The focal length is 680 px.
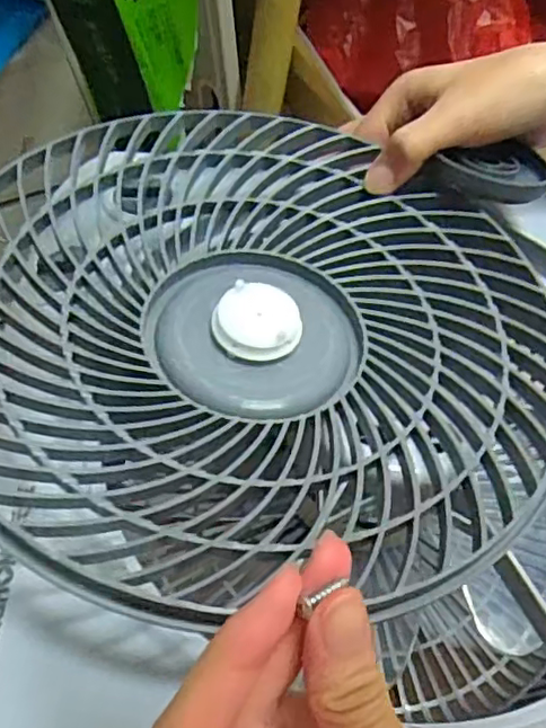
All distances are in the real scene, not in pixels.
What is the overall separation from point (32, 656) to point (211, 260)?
0.18m

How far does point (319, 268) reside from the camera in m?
0.32

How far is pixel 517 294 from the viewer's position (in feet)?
1.00

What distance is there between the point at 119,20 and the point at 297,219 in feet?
0.69

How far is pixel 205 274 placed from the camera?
314mm

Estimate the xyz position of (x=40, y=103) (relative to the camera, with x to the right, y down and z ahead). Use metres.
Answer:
(-0.254, -0.288, 0.752)

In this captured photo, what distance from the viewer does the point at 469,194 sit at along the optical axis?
33.1cm

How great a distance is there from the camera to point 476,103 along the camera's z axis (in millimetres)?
323

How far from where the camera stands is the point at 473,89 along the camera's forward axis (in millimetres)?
324

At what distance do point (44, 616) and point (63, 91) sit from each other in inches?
26.27

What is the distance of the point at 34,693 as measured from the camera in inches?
8.65

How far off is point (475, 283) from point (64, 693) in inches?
9.24

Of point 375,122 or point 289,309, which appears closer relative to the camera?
point 289,309

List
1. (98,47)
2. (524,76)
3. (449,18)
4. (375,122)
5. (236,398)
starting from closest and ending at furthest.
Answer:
(236,398) < (524,76) < (375,122) < (98,47) < (449,18)

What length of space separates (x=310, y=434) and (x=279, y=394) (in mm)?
22

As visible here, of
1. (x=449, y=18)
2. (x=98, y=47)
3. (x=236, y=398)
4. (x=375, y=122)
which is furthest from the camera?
(x=449, y=18)

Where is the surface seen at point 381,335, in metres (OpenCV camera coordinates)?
(0.049, -0.013, 0.300)

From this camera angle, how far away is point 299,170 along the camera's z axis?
34.7cm

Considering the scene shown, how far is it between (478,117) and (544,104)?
1.39 inches

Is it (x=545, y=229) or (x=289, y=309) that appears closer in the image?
(x=289, y=309)

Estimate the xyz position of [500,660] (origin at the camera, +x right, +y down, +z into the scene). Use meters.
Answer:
(0.114, 0.147, 0.332)

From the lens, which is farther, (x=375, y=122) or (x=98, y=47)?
(x=98, y=47)

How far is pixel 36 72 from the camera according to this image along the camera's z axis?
0.72 meters
